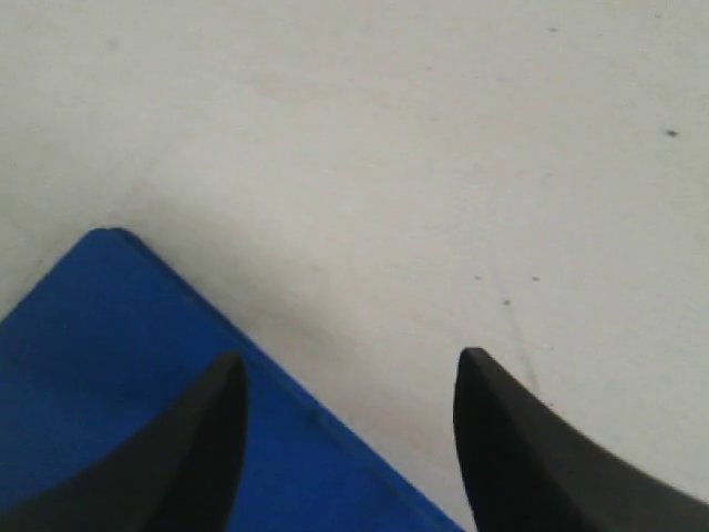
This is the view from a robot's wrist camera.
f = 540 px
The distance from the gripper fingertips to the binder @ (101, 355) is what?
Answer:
6.4 cm
